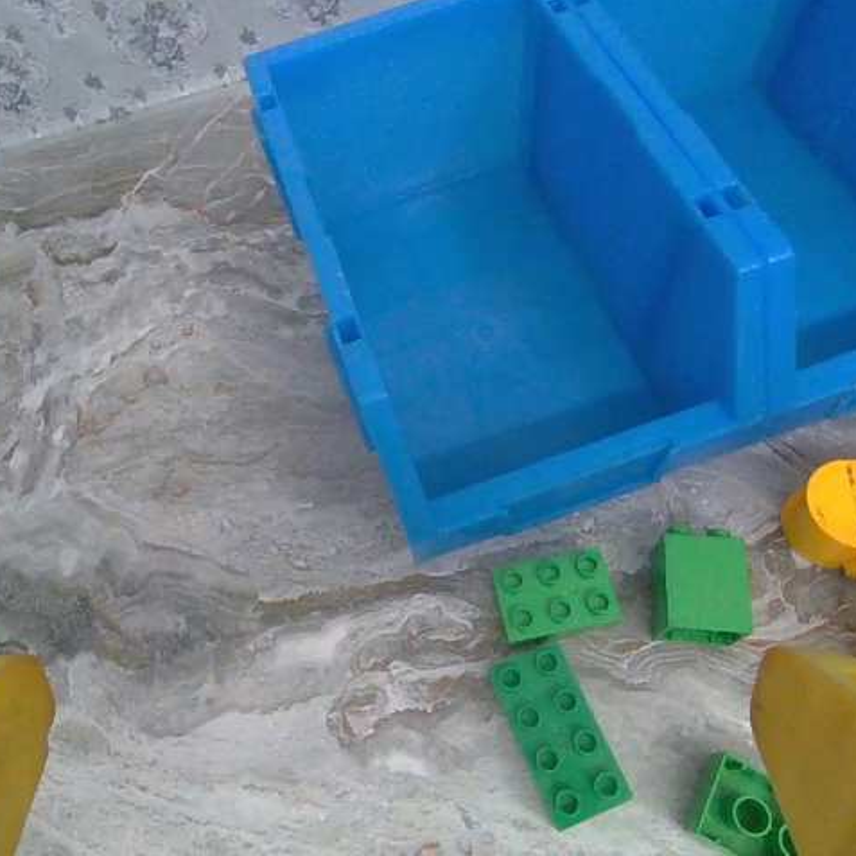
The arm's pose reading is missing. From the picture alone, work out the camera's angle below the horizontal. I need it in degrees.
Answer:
63
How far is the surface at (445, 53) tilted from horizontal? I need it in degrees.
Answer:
88
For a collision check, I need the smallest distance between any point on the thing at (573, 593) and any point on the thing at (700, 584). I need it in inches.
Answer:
0.5
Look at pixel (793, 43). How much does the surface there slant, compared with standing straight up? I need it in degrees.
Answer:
1
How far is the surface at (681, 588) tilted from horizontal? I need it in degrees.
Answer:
2
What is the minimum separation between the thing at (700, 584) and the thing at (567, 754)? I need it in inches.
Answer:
1.5
